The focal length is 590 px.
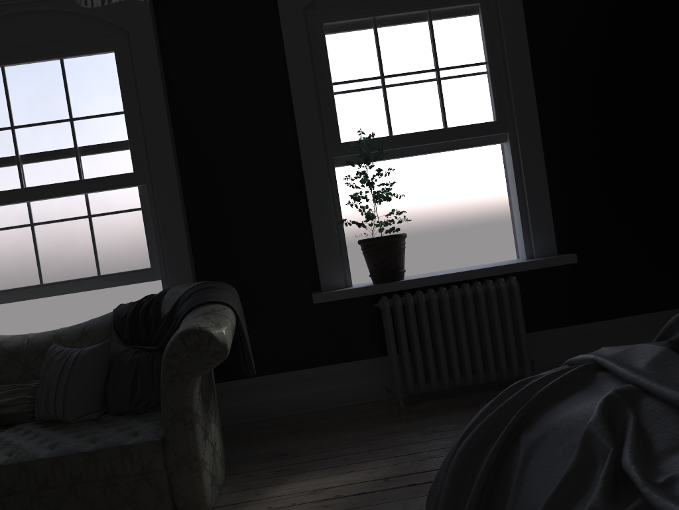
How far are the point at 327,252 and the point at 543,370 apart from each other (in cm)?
195

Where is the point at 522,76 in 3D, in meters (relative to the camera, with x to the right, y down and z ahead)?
(1.39, -1.45, 4.48)

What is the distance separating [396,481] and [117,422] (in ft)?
5.11

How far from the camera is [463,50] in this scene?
14.8 ft

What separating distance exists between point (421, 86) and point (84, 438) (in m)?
3.32

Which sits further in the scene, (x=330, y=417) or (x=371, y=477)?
(x=330, y=417)

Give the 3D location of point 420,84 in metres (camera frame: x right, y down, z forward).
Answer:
(0.62, -1.39, 4.50)

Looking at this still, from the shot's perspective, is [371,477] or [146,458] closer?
[146,458]

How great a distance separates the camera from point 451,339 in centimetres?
425

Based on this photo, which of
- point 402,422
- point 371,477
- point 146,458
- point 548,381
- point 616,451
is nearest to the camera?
point 616,451

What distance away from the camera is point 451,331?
4243mm

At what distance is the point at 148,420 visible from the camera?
3234mm

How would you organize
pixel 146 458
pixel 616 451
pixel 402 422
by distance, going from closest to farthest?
pixel 616 451
pixel 146 458
pixel 402 422

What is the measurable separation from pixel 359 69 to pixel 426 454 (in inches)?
111

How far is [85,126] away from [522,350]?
11.9 ft

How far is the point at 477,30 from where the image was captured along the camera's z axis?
4515 mm

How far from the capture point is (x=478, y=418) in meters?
2.13

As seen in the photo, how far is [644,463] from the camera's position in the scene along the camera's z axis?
133cm

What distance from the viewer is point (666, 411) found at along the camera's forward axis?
1545 millimetres

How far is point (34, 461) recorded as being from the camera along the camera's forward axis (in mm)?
2859

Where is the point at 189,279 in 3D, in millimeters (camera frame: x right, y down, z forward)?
(-1113, 98, 4376)

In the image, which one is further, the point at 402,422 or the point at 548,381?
the point at 402,422

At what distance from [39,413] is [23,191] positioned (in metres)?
1.73
